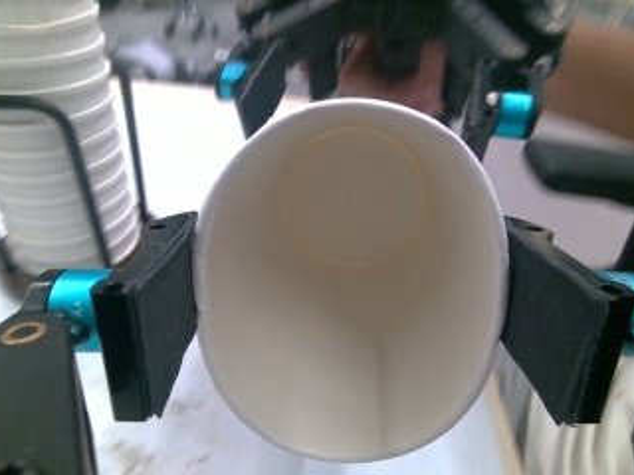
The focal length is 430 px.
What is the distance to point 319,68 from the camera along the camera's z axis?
0.674ft

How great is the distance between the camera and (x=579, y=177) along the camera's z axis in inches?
14.83

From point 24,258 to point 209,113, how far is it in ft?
1.01

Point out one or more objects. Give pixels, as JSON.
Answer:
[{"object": "cup", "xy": [353, 276]}]

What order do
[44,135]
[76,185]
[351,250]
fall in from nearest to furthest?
[351,250] → [44,135] → [76,185]

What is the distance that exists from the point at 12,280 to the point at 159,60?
5.780 ft

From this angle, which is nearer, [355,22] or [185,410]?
[355,22]

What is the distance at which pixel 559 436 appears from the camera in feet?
0.96

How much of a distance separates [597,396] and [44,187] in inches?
9.70

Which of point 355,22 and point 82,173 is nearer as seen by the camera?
point 355,22

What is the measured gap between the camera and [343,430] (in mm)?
94

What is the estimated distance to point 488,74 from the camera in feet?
0.49

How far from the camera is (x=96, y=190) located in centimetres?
23.5

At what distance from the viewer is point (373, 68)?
21.4 cm

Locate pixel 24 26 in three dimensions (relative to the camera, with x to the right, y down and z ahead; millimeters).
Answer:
(-126, -91, 178)

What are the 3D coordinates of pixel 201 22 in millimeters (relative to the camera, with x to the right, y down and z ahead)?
(-886, -1644, 3225)

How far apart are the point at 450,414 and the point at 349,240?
5.3 cm

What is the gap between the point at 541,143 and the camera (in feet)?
1.36
